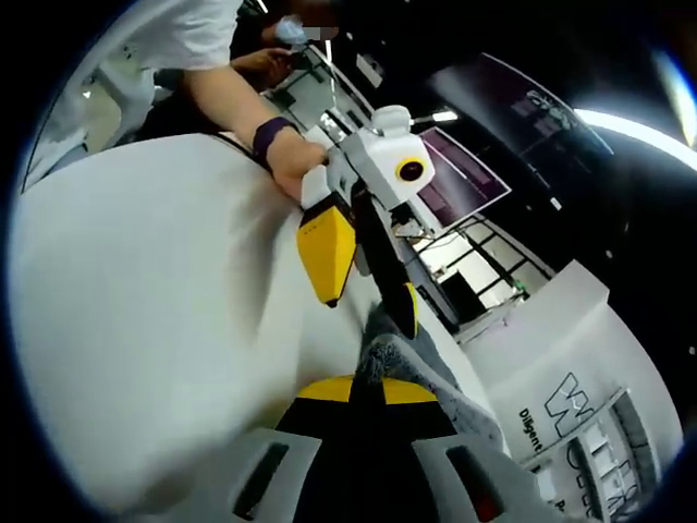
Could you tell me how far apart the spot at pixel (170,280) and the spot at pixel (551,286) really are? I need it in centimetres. 313 cm
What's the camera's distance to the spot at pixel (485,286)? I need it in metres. 3.65 m
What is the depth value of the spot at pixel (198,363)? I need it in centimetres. 7 cm
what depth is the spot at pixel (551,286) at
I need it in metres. 2.09 m
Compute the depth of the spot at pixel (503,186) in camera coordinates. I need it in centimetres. 50 cm
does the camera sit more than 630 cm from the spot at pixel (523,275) nope
